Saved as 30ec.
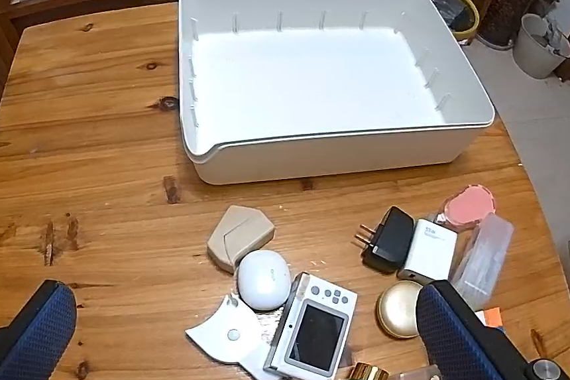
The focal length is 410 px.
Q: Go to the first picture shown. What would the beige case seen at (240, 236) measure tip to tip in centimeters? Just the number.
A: 6.3
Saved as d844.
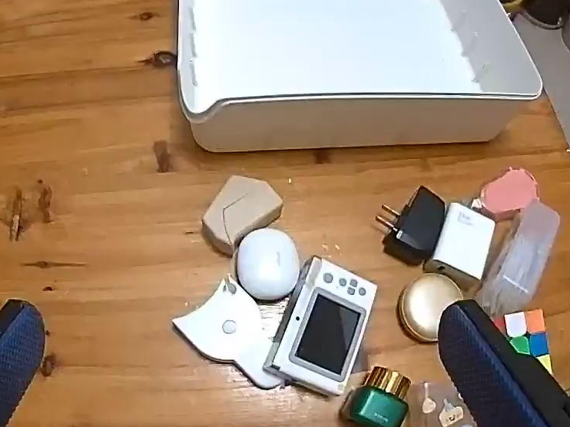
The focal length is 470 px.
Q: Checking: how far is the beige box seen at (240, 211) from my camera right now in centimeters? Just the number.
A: 34.7
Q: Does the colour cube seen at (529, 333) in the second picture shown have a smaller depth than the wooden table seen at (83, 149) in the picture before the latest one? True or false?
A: true
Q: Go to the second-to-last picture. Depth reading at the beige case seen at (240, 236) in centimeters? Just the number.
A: 35.1
